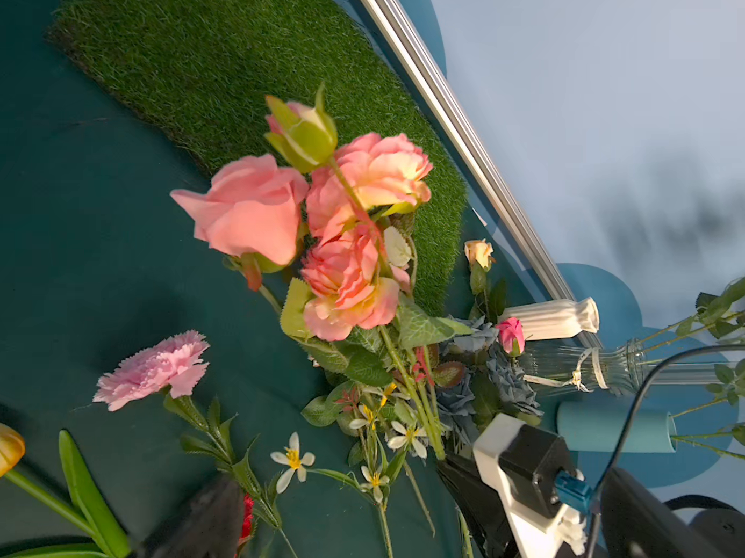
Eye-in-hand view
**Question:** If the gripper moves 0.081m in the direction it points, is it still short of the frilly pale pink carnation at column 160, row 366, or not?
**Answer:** yes

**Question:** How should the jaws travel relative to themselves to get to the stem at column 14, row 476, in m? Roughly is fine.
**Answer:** left 0.25, down 0.12, forward 0.08

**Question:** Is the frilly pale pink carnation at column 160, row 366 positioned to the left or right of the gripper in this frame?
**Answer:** left

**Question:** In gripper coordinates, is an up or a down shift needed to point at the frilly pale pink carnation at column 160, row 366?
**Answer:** down

